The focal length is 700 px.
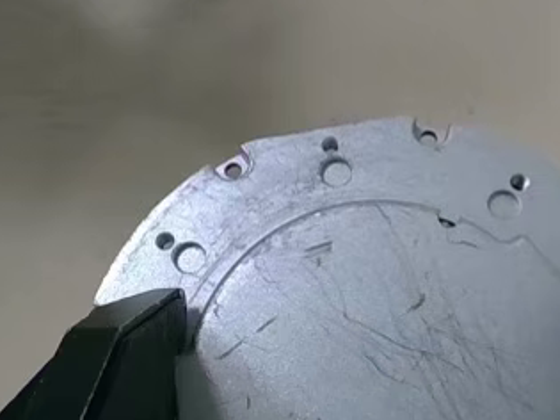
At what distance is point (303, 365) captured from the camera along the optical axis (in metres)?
0.095

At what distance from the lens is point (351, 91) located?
17.6 cm

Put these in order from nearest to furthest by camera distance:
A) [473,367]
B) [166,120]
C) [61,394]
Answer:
1. [61,394]
2. [473,367]
3. [166,120]

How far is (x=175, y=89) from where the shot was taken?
7.03 inches

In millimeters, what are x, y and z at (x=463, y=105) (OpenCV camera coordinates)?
(45, -25, 170)

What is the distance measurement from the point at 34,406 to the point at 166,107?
11.7 cm

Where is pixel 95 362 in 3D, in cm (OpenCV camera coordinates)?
(-1.9, 1.6, 7.3)

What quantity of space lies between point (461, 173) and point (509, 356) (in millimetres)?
29

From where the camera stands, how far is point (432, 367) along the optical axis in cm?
9.3

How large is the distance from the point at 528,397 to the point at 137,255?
60 millimetres

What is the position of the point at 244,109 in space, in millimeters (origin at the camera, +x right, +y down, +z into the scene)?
(-8, -25, 174)

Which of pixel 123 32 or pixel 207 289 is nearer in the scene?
pixel 207 289

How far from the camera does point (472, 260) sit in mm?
99

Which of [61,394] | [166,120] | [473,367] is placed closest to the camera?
[61,394]

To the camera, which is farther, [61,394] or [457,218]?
[457,218]

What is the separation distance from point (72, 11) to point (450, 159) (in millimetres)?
130

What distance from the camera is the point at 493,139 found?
10.8 centimetres

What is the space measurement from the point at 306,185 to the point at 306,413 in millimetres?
34

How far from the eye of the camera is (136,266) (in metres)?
0.106

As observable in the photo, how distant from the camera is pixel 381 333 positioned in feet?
0.313

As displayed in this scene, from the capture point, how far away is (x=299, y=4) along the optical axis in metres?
0.192

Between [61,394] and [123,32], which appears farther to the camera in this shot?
[123,32]

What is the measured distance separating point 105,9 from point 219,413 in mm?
136
